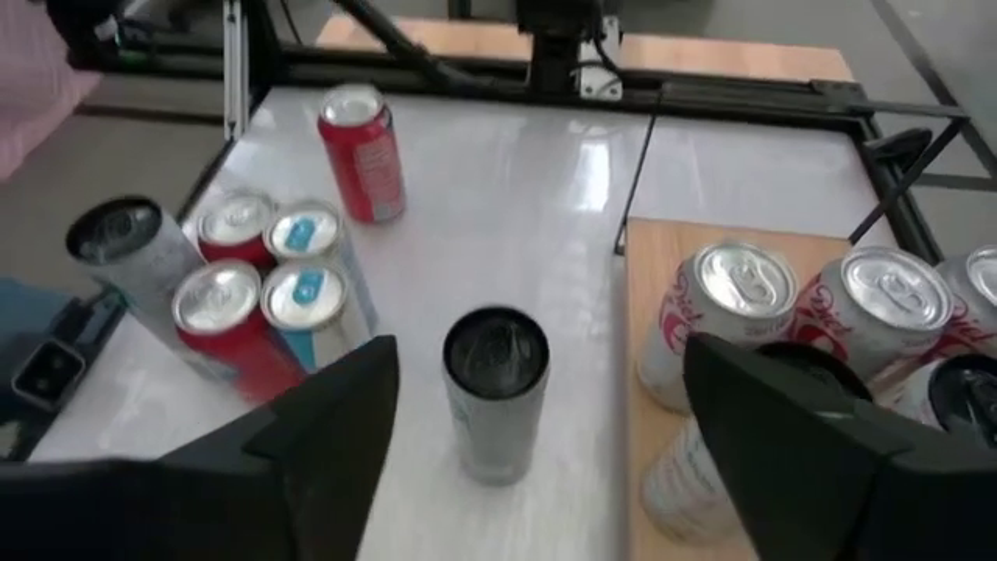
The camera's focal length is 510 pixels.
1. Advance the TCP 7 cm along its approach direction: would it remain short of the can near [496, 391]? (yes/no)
yes
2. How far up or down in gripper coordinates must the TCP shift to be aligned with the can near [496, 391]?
down 8.0 cm
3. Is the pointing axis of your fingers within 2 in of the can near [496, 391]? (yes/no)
no
